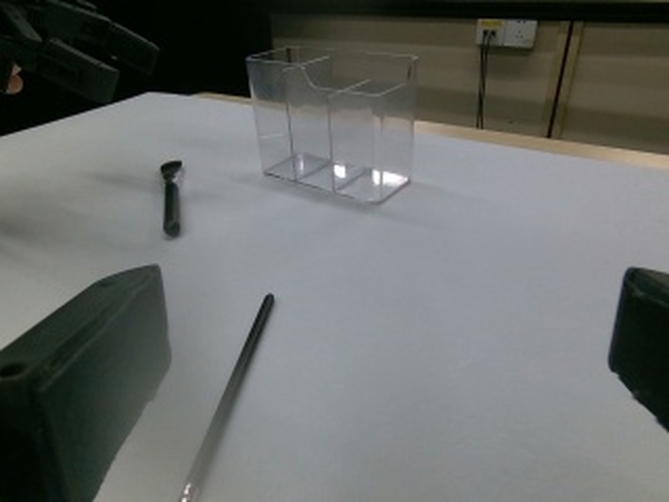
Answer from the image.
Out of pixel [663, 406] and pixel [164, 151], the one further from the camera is pixel [164, 151].
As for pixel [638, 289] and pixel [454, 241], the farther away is pixel [454, 241].
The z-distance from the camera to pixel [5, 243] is 13.1 inches.
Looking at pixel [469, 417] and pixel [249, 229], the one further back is pixel [249, 229].
